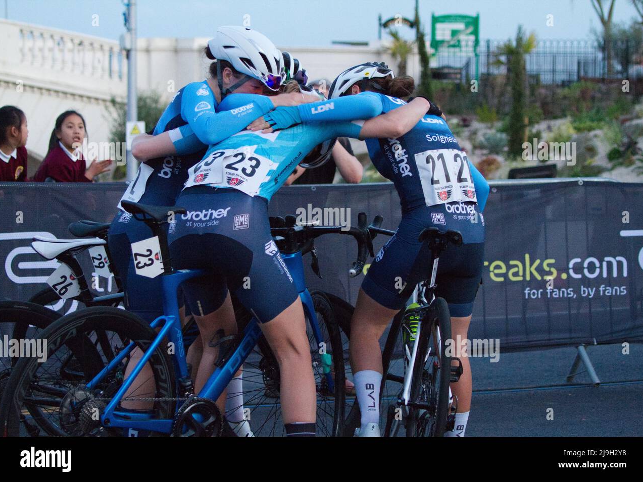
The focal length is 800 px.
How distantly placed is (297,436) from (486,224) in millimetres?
3311

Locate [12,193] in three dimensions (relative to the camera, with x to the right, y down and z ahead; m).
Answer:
(-2.19, -0.34, 5.63)

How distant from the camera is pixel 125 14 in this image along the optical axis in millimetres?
19151

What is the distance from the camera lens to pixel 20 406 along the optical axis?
120 inches

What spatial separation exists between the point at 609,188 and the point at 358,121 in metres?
3.52

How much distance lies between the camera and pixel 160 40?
40.2 m

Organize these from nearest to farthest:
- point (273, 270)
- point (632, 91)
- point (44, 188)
point (273, 270) → point (44, 188) → point (632, 91)

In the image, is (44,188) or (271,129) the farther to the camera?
(44,188)

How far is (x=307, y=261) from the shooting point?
5.91 metres

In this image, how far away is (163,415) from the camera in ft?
11.2

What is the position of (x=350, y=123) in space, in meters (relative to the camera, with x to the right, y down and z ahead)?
(0.13, -0.52, 3.52)

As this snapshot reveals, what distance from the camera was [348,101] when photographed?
345 cm

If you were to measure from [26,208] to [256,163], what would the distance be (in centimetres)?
296

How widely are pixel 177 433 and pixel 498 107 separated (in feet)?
107

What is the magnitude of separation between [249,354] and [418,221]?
101cm

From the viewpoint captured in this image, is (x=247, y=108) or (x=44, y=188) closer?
(x=247, y=108)

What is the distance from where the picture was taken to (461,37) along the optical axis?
1495 inches

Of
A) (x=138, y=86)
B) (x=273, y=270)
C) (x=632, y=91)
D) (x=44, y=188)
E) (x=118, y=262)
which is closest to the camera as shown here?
(x=273, y=270)

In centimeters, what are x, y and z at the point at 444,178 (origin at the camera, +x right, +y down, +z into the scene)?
(59, -30, 379)

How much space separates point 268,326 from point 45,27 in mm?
28025

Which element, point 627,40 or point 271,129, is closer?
point 271,129

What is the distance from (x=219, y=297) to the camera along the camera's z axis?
3.66m

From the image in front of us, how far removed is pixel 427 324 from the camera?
368cm
